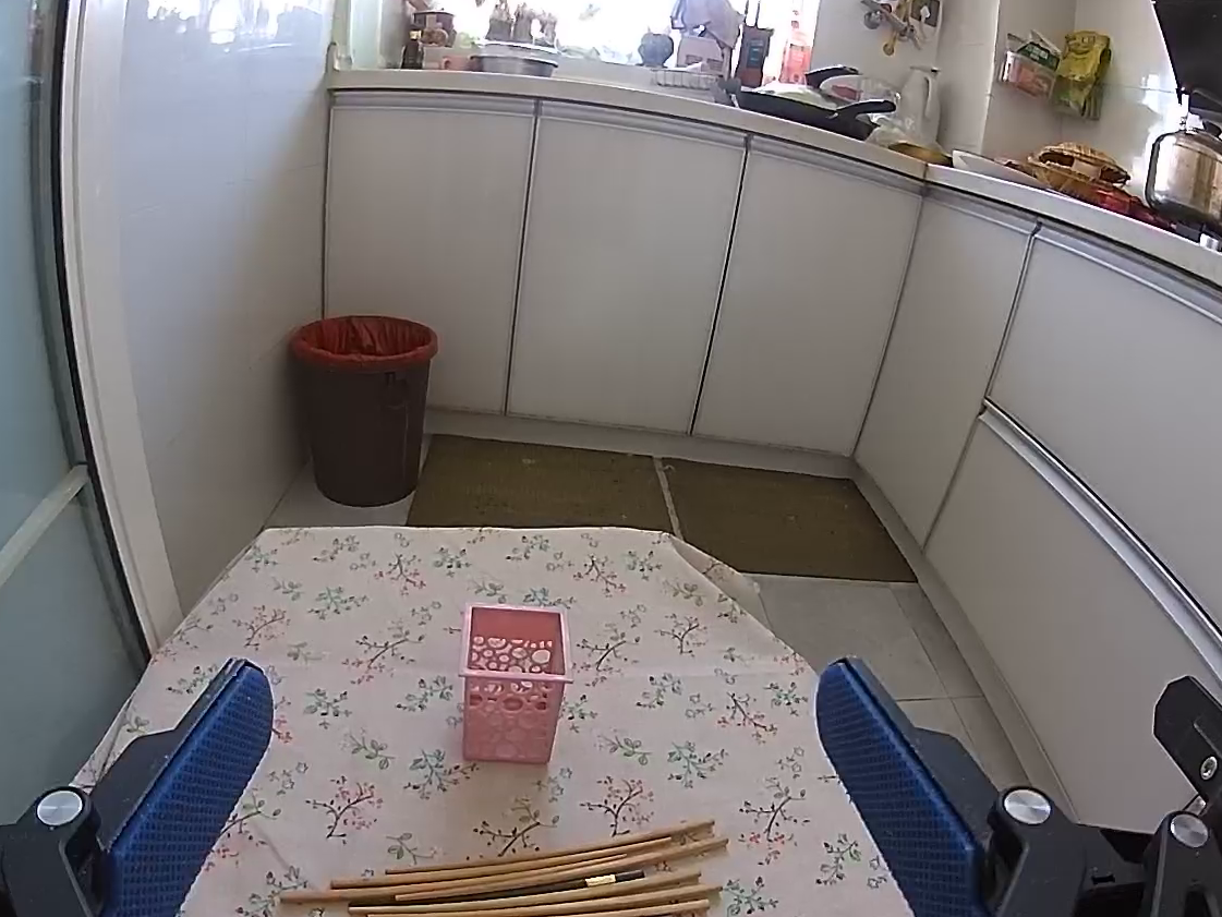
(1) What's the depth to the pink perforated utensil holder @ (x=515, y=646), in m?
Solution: 0.514m
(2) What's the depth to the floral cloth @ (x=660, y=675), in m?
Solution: 0.590m
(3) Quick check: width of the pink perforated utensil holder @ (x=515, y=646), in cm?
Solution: 6.9cm
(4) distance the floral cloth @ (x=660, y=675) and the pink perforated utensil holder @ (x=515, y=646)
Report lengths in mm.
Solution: 156mm
